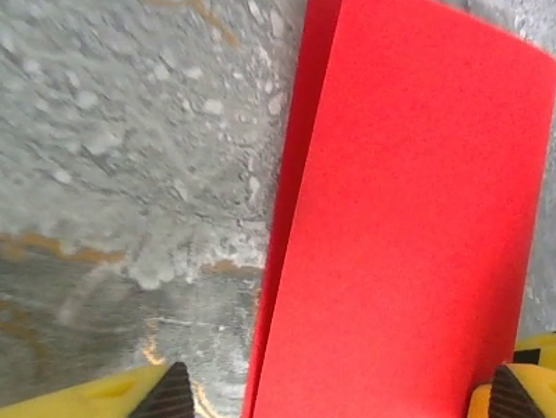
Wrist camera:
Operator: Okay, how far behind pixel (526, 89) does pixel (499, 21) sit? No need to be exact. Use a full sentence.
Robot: From the camera, pixel (499, 21) is more distant than pixel (526, 89) by 3 centimetres.
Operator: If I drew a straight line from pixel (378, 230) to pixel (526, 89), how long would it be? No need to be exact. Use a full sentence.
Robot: The estimated distance from pixel (526, 89) to pixel (378, 230) is 6 centimetres.
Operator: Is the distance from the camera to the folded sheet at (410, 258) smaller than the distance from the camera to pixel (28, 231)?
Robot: No.
